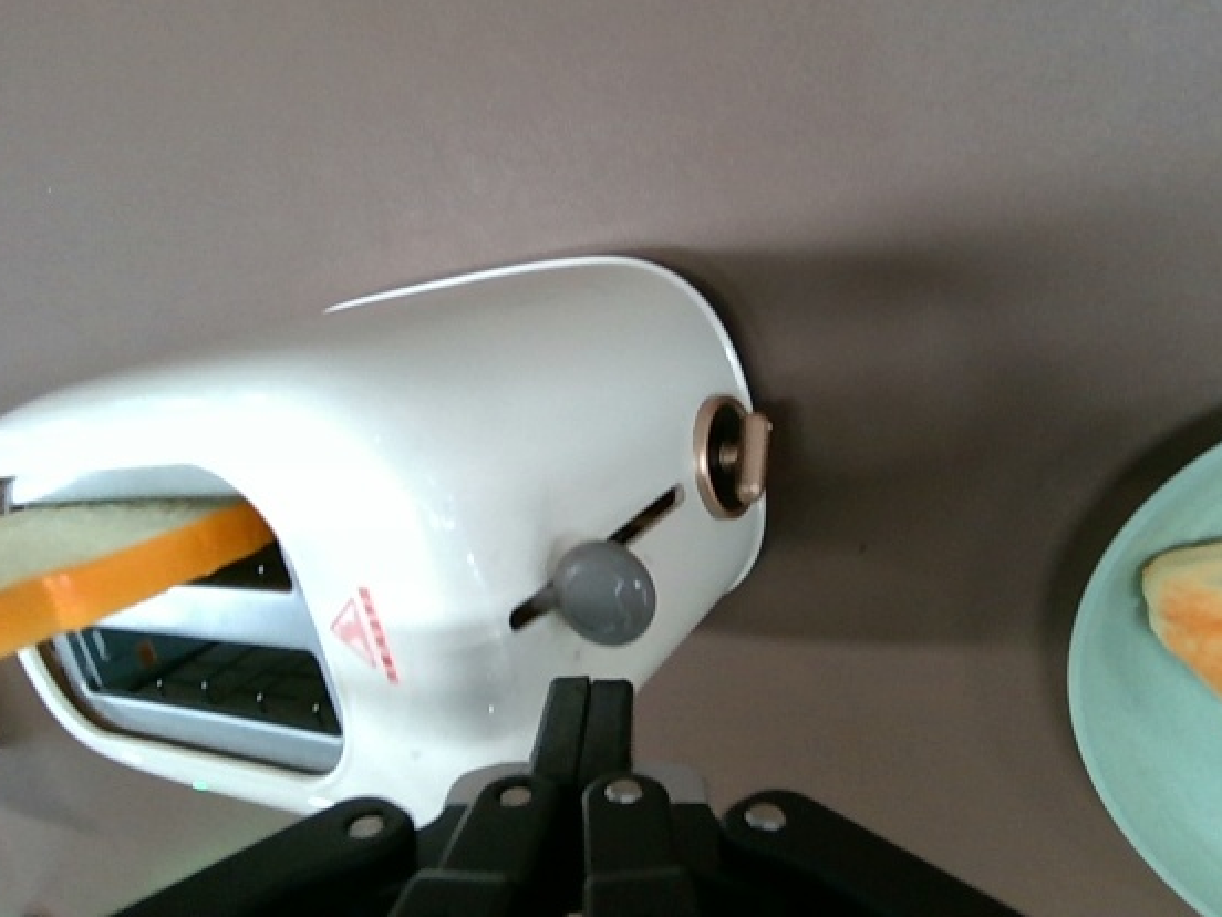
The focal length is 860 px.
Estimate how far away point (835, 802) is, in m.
0.346
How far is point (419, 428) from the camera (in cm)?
18.3
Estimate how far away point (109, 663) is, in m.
0.292
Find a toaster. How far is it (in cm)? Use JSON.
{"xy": [503, 466], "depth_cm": 19.1}
